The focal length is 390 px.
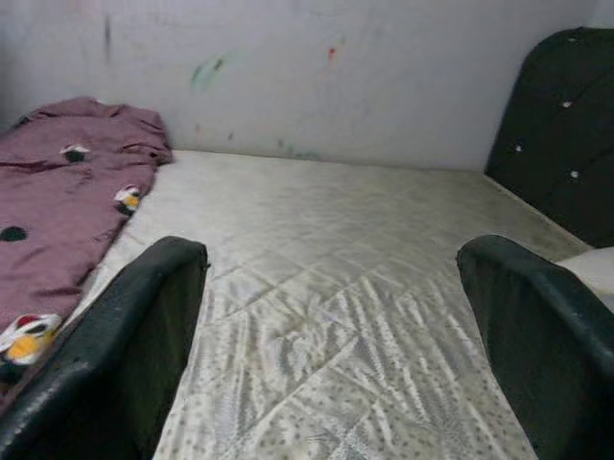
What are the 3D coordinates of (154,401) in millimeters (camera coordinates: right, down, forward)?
(-28, 33, 73)

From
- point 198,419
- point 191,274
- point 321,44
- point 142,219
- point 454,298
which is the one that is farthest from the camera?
point 321,44

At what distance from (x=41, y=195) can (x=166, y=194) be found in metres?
0.29

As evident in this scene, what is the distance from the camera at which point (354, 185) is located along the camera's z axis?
4.289 ft

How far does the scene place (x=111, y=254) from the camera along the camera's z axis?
80.5 cm

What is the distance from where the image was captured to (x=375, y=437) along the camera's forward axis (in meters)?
0.52

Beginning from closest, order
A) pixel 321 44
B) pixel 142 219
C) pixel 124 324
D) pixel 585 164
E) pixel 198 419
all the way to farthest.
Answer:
pixel 124 324 < pixel 198 419 < pixel 142 219 < pixel 585 164 < pixel 321 44

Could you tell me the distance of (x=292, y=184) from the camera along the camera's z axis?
1248mm

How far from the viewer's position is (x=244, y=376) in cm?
57.8

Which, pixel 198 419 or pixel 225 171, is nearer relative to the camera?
pixel 198 419

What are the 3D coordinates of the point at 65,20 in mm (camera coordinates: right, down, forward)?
(-744, -631, 1203)

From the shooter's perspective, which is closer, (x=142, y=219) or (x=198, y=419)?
(x=198, y=419)

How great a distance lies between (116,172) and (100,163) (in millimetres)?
67

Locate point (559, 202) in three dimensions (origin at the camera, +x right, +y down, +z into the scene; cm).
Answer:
(79.0, -7.0, 121.4)

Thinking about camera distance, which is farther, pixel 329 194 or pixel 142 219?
pixel 329 194

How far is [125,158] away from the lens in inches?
45.15

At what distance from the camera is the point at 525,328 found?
3.03 inches

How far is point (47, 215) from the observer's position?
86.8 cm

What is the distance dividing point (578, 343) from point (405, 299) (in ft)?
2.48

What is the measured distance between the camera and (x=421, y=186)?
1.39 meters

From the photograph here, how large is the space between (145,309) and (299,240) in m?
0.88

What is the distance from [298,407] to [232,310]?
22.4 centimetres

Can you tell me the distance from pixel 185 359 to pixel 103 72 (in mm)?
1452
